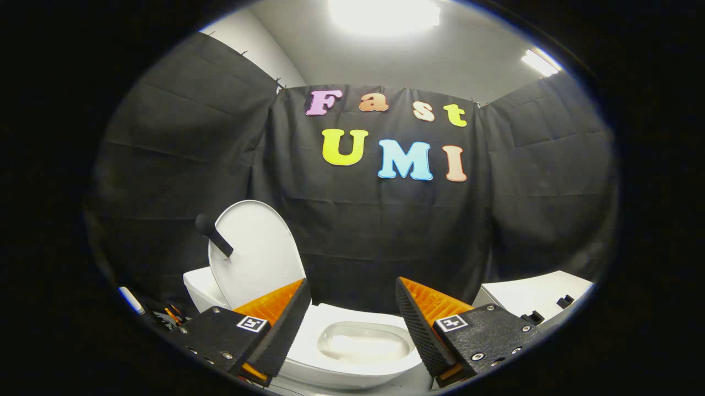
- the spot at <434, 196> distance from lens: 109.7 cm
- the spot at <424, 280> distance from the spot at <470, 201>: 70.6 cm
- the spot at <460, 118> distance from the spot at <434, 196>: 78.8 cm
